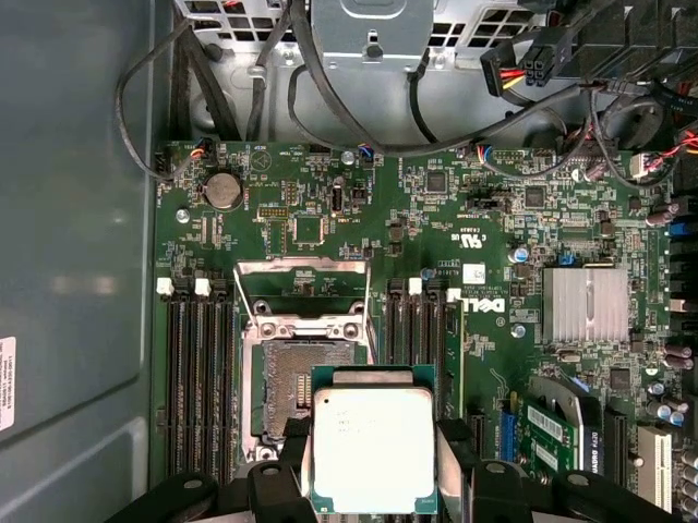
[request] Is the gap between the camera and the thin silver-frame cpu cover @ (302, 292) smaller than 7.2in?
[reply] no
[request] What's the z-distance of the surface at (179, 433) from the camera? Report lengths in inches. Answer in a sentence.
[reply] In this image, the depth of the surface at (179, 433) is roughly 10in.
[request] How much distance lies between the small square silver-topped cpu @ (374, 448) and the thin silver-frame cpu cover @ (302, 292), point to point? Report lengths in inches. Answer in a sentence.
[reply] The thin silver-frame cpu cover @ (302, 292) lies at a distance from the small square silver-topped cpu @ (374, 448) of about 5in.
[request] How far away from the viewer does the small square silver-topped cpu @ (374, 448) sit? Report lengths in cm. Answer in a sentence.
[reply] From the viewpoint of this photo, the small square silver-topped cpu @ (374, 448) is 14cm away.
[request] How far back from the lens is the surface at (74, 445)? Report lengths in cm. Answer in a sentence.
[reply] The depth of the surface at (74, 445) is 18cm.
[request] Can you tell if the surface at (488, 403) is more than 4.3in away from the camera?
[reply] yes
